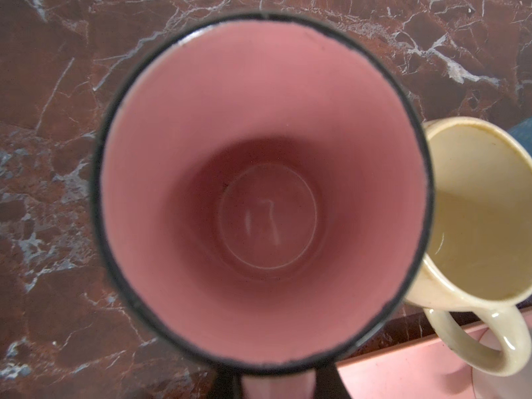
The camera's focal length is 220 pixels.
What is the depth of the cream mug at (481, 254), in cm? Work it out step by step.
Actual size ~ 12.9 cm
Endpoints: (470, 364), (495, 125)
Size in the image = sqrt((495 - 470)**2 + (364 - 125)**2) = 240 px
Distance = focal length * actual size / size in the image = 220 * 12.9 / 240 = 11.8 cm
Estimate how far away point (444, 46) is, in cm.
23.5
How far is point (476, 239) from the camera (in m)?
0.14
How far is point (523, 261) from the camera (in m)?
0.11
